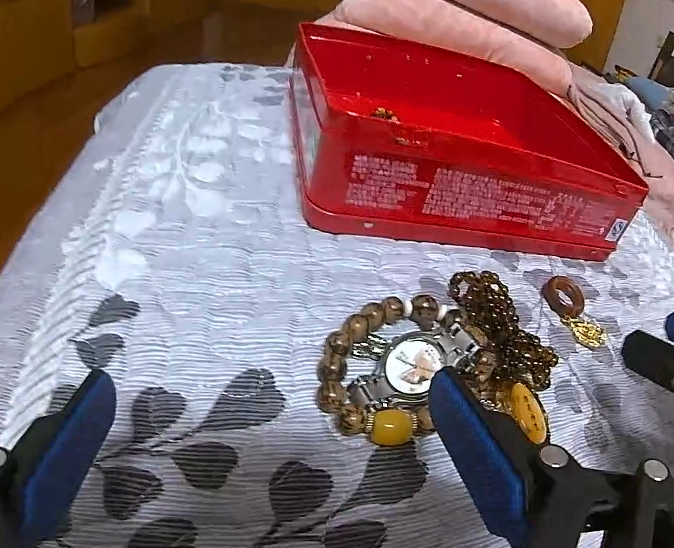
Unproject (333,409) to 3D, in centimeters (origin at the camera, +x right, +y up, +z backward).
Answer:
(0.0, -4.8, -14.3)

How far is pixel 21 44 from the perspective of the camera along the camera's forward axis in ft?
3.282

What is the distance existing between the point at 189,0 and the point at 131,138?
2.524 metres

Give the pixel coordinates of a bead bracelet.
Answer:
(343, 368)

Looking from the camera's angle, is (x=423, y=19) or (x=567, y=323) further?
(x=423, y=19)

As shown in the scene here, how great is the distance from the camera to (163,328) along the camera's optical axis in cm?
15.4

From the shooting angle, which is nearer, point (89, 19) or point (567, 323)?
point (567, 323)

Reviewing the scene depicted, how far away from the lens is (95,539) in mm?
90

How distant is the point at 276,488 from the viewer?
12.1cm

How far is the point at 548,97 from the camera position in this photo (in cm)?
34.2

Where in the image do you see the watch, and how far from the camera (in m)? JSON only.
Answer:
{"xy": [412, 358], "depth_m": 0.157}

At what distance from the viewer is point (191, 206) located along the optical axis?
21.2cm

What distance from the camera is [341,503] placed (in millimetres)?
122

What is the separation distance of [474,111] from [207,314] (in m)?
0.377

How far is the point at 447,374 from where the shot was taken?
113 millimetres

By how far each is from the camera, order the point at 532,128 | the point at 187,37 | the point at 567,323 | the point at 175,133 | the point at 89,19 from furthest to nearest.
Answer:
the point at 187,37 > the point at 89,19 > the point at 532,128 > the point at 175,133 > the point at 567,323

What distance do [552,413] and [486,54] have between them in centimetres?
95.5

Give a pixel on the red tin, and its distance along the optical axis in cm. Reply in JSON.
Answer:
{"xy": [459, 181], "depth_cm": 20.7}

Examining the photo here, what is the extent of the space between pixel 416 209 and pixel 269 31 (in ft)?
8.857

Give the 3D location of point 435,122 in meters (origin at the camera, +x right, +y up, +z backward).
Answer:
(0.100, 0.145, -0.379)
